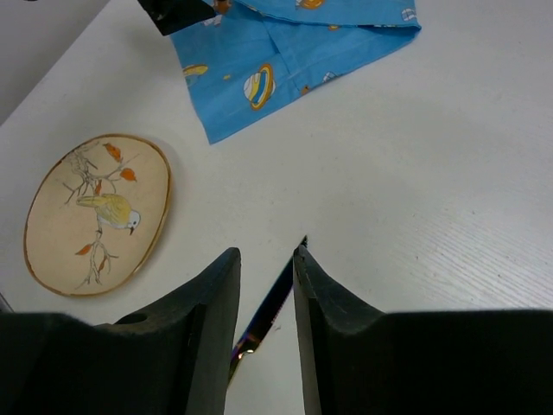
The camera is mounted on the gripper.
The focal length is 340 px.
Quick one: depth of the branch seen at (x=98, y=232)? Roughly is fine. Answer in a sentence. The branch seen at (x=98, y=232) appears at a camera distance of 394 millimetres.
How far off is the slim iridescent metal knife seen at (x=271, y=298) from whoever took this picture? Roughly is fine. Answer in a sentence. Seen from the camera, the slim iridescent metal knife seen at (x=271, y=298) lies at a depth of 321 millimetres.
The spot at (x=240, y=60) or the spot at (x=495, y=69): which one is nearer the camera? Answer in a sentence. Looking at the spot at (x=240, y=60) and the spot at (x=495, y=69), what sits nearer the lens is the spot at (x=495, y=69).
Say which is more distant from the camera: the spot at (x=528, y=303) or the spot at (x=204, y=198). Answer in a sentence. Comparing how far the spot at (x=528, y=303) and the spot at (x=204, y=198) are from the camera, the farther is the spot at (x=204, y=198).
